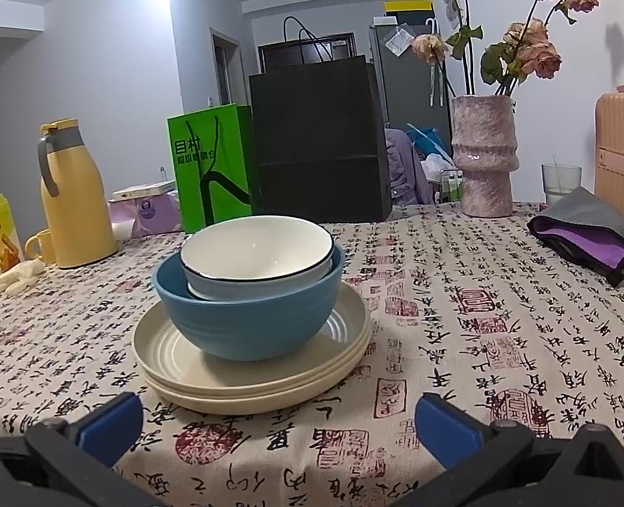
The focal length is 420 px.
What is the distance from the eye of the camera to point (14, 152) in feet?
11.084

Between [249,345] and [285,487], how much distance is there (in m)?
0.102

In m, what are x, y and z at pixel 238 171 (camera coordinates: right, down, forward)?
(-0.159, -0.182, 0.900)

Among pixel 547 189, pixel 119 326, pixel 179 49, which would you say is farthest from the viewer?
pixel 179 49

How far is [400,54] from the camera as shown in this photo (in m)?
3.139

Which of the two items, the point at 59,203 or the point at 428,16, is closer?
the point at 59,203

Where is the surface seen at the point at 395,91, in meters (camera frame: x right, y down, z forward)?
(0.705, -1.354, 3.251)

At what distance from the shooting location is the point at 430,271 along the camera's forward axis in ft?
1.757

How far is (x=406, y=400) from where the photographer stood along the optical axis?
0.932 ft

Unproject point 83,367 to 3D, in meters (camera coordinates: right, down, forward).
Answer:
(-0.237, 0.115, 0.375)

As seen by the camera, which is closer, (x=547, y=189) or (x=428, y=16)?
(x=547, y=189)

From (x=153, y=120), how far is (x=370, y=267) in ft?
10.171

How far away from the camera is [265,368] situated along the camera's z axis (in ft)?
1.035

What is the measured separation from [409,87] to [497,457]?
3541 millimetres

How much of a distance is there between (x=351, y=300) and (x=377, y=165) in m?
0.486

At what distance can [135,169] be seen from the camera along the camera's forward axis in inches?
128.53

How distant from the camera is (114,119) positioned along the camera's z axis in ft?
10.369

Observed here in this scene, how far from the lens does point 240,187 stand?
908 mm

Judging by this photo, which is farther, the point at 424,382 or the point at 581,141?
the point at 581,141

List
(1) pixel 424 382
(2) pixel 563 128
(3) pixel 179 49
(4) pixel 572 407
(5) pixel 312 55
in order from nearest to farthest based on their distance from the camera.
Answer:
(4) pixel 572 407 → (1) pixel 424 382 → (2) pixel 563 128 → (3) pixel 179 49 → (5) pixel 312 55

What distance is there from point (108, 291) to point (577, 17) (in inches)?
49.53

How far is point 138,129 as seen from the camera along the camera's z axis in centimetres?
316.1

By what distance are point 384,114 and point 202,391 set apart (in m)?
3.357
